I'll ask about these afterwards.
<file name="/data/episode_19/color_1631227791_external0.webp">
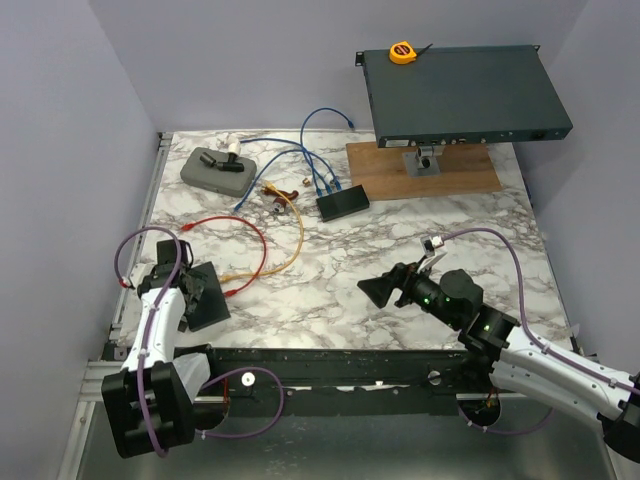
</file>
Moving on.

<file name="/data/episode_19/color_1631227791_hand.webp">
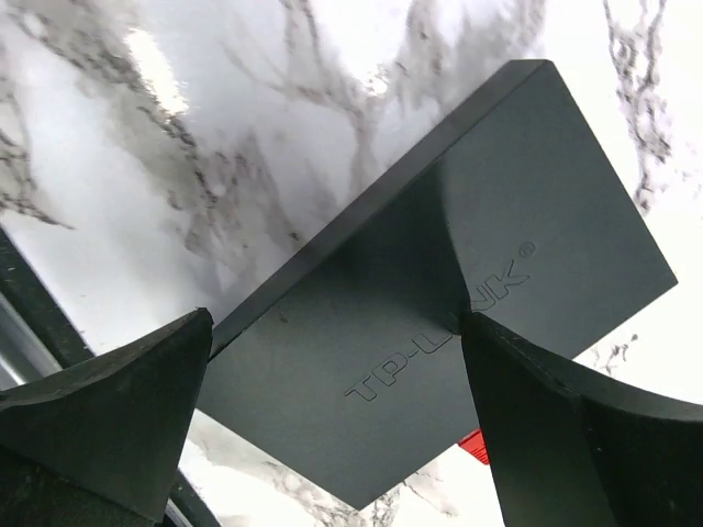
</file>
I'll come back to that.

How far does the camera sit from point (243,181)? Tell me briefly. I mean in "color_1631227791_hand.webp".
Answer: I'd estimate 14.6 centimeters.
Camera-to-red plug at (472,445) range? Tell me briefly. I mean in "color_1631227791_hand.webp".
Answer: The red plug at (472,445) sits about 19.0 centimeters away.
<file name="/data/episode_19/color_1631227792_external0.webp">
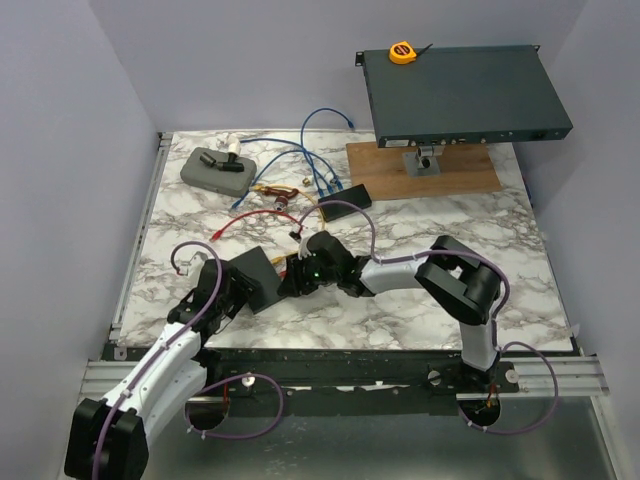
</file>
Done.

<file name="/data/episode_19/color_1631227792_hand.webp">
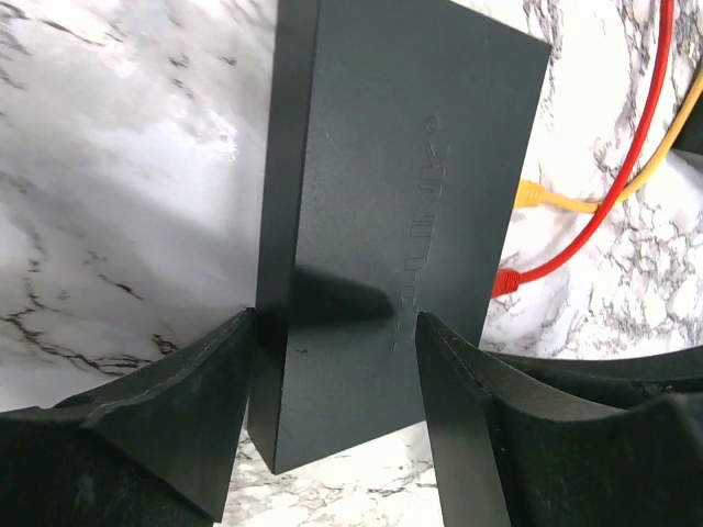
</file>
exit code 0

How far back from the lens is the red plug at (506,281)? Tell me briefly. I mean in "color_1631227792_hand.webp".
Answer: It's about 22.6 centimeters away.
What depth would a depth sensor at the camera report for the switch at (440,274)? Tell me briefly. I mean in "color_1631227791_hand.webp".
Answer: About 13.9 centimeters from the camera.
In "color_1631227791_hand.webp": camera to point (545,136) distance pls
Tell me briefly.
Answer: Looks like 12.5 centimeters.
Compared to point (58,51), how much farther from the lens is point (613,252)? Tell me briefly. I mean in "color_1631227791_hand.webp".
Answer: That's about 2.2 centimeters.
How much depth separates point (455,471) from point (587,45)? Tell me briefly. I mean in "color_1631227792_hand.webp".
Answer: About 11.9 centimeters.
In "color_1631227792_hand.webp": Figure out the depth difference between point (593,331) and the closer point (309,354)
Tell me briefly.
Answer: 19.0 centimeters more distance.
